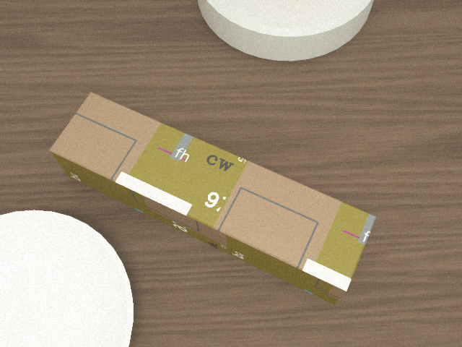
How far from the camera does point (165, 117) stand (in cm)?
36.6

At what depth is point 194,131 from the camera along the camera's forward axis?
14.20 inches

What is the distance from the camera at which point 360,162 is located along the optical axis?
0.349 meters

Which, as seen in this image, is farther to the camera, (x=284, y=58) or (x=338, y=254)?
(x=284, y=58)

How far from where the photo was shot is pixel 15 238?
0.313m

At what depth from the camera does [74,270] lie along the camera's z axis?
31.4cm

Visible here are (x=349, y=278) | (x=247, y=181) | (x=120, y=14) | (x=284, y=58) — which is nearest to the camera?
(x=349, y=278)

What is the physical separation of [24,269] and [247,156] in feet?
0.519

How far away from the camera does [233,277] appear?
317 mm

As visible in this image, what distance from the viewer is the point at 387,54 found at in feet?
1.267

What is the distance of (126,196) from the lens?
0.320m

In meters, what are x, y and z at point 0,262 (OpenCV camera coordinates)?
(-0.140, 0.054, 0.314)

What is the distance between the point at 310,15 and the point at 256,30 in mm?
38

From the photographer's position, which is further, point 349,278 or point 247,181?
point 247,181

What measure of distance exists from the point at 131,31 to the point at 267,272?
21.3cm

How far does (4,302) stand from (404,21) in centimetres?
34.3

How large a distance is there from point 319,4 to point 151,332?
0.800ft

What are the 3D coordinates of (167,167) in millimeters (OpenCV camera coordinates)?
(-38, -4, 305)

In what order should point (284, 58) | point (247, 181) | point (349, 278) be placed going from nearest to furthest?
point (349, 278) < point (247, 181) < point (284, 58)

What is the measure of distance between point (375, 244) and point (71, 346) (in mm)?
192

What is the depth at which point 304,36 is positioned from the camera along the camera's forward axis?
0.356 metres

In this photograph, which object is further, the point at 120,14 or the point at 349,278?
the point at 120,14

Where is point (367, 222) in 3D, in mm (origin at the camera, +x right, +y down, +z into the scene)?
(76, 27, 290)
